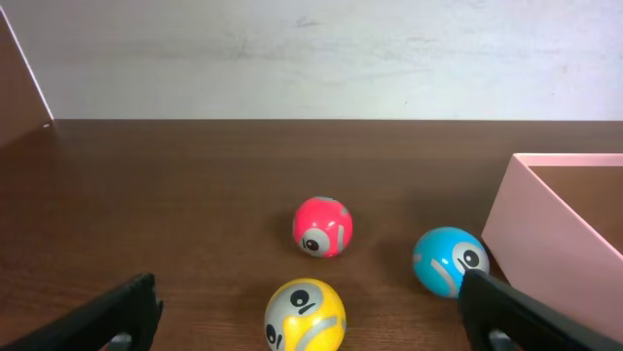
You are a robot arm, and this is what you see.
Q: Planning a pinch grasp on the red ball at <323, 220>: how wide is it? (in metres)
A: 0.055
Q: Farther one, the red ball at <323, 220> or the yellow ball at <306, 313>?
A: red ball
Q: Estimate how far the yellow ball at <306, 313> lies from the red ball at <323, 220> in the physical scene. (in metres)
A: 0.101
